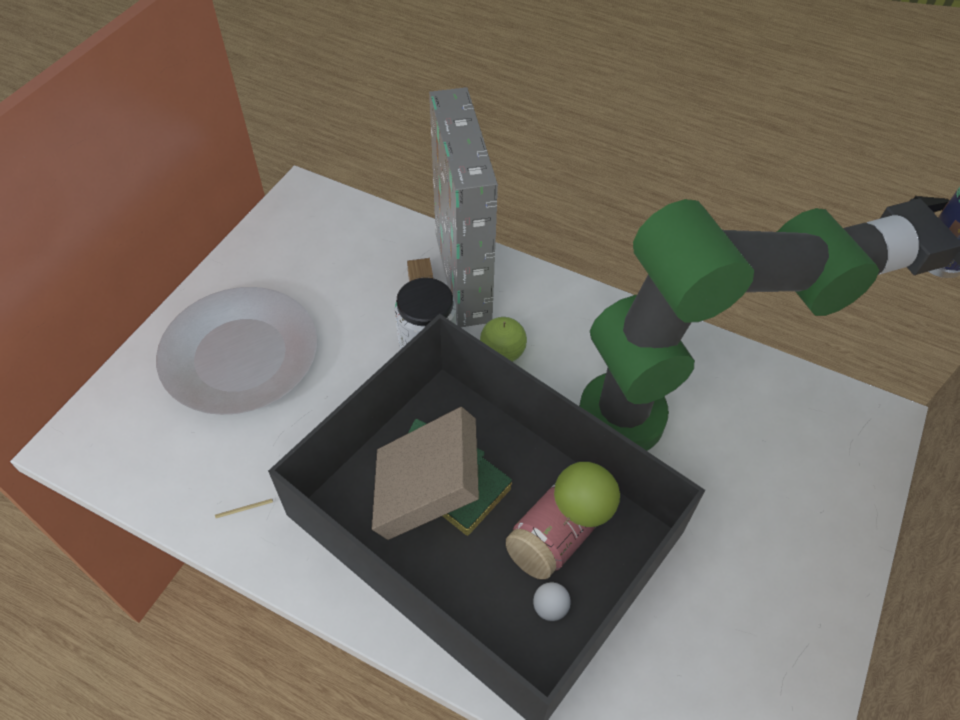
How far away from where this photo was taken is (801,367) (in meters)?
1.183

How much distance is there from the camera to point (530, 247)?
237.5 cm

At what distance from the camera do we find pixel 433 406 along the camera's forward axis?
1.133 m

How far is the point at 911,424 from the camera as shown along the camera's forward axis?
3.704 ft

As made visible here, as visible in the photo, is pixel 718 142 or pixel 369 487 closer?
pixel 369 487

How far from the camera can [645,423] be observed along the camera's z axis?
1.084 meters

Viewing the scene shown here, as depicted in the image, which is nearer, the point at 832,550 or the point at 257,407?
the point at 832,550

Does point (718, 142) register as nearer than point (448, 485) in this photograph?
No

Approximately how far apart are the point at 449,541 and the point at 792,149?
2.124 m

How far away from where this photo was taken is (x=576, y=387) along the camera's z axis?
45.58 inches

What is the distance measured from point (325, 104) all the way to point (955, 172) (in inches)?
79.96

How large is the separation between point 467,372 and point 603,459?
8.77 inches

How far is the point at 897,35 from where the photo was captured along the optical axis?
3011 millimetres

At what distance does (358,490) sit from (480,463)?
161 mm

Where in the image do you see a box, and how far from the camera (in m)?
(464,204), 1.016 m

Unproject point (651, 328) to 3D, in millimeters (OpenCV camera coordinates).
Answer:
(193, -35, 924)

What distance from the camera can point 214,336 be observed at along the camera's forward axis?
1.197m

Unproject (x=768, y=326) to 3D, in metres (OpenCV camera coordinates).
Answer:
(0.778, -0.090, 2.218)
